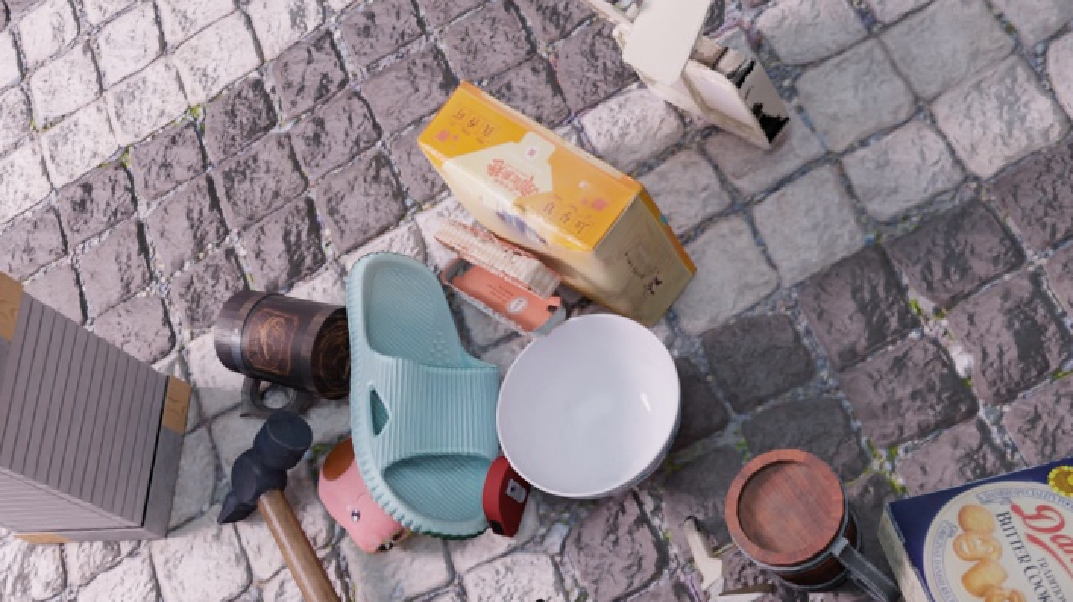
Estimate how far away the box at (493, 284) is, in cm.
111.3
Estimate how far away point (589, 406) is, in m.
1.02
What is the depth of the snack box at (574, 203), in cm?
109.9
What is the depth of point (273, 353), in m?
1.15
